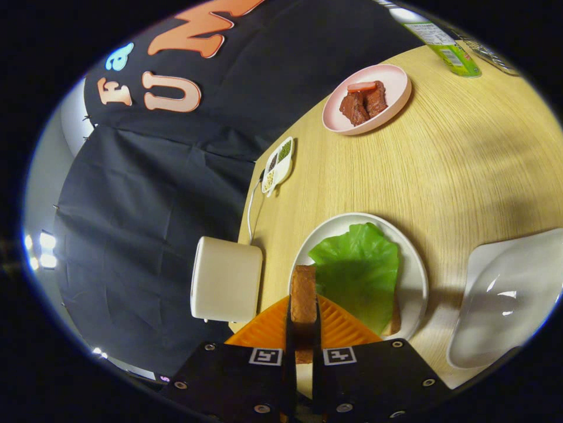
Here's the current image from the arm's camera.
Q1. As seen in the photo, which lies farther from the camera: pixel [329, 143] or pixel [255, 322]?
A1. The farther one is pixel [329, 143].

Q2. For this image, is the camera closer to pixel [251, 159] or not, when compared with pixel [447, 238]?
A2. nope

Q3. So how far away from us is pixel [373, 308] in this picture? A rough figure will do.
A3. It's roughly 14 centimetres from the lens.

Q4. depth check: pixel [168, 150] vs pixel [170, 305], which is farther
A4. Pixel [168, 150] is the farther one.

Q5. What's the distance between pixel [168, 150] and pixel [373, 308]? A rough figure will do.
A5. Roughly 121 centimetres.

Q6. What's the spatial distance between pixel [255, 322] and pixel [447, 238]? A rough figure will do.
A6. About 18 centimetres, straight-line.

